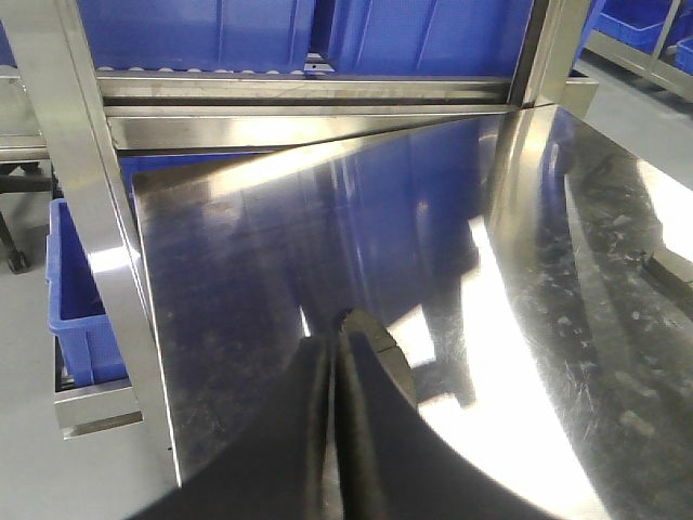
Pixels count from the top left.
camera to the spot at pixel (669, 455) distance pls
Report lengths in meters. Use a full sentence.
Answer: The spot at pixel (669, 455) has a depth from the camera of 0.374 m.
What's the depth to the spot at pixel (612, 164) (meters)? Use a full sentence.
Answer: Seen from the camera, the spot at pixel (612, 164) lies at a depth of 0.682 m.
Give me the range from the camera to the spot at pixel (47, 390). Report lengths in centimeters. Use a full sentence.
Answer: The distance from the camera to the spot at pixel (47, 390) is 128.4 cm.
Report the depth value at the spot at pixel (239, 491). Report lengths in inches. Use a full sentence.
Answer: The spot at pixel (239, 491) appears at a camera distance of 2.5 in.
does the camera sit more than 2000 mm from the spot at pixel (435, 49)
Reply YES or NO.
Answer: NO
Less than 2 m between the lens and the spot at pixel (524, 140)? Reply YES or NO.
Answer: YES
